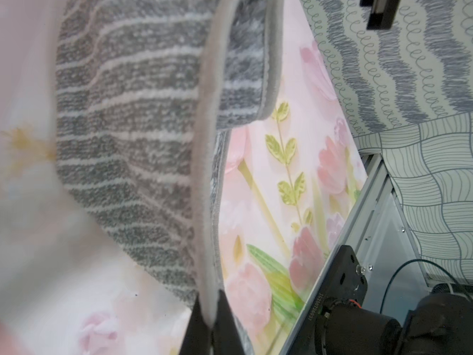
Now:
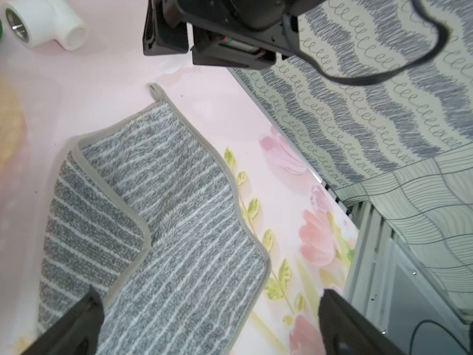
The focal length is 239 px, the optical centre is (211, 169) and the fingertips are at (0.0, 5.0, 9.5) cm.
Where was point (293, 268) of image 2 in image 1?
[308, 184]
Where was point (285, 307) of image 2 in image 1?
[295, 215]
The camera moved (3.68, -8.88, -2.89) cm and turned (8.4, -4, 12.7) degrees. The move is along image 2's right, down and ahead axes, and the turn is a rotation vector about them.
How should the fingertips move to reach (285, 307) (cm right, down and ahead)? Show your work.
Same point in image 1: (295, 215)
Lens distortion: small, but non-square pixels can throw off triangulation
Depth ~ 27.7 cm
Right of the camera ~ 8.5 cm
Down from the camera ~ 15.1 cm
From the fingertips = (right, down, depth) - fingertips = (8.5, 15.1, 27.7) - (0.0, 5.0, 9.5) = (8.5, 10.1, 18.2) cm
Would closing now pinch that exact spot? no
